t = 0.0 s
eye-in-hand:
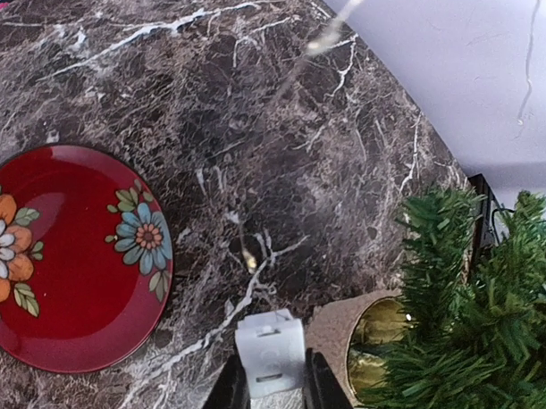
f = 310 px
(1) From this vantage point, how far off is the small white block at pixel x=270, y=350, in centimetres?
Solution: ~8.2 centimetres
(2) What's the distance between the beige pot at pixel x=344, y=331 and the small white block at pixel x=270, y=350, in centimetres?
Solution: ~14.9 centimetres
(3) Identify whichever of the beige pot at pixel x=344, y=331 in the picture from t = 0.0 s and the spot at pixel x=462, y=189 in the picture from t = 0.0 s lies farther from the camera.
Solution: the spot at pixel x=462, y=189 in the picture from t = 0.0 s
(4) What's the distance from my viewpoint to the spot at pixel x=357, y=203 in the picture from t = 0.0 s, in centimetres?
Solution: ~33.6 centimetres
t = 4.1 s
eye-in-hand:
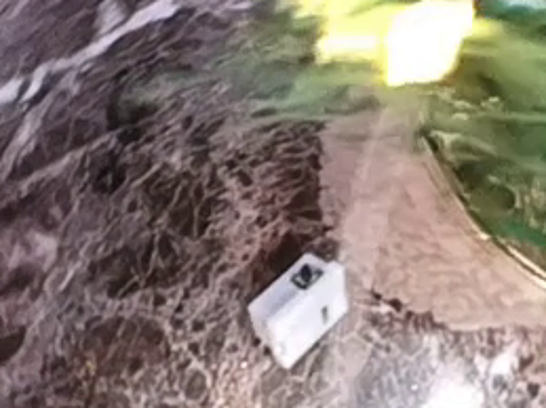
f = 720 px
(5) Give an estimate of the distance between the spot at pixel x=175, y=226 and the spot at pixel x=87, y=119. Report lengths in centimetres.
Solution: ~4.1 centimetres
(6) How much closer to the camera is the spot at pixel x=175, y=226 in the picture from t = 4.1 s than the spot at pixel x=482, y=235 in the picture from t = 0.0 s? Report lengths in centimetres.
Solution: 30.2 centimetres
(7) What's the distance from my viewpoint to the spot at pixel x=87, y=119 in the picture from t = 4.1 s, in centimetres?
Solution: ~20.4 centimetres
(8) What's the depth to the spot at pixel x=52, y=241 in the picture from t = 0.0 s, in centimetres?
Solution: ~17.2 centimetres
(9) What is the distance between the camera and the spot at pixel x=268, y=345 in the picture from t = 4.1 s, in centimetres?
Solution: ~20.1 centimetres
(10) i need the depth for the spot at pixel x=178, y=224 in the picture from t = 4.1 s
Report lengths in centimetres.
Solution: ~20.4 centimetres
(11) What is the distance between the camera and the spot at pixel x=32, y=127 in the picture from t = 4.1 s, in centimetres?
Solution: ~19.8 centimetres
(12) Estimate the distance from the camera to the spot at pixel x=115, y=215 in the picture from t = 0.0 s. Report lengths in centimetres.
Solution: ~19.9 centimetres
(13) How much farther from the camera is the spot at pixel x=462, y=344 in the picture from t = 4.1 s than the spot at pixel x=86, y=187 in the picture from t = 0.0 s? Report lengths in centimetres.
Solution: 3.2 centimetres
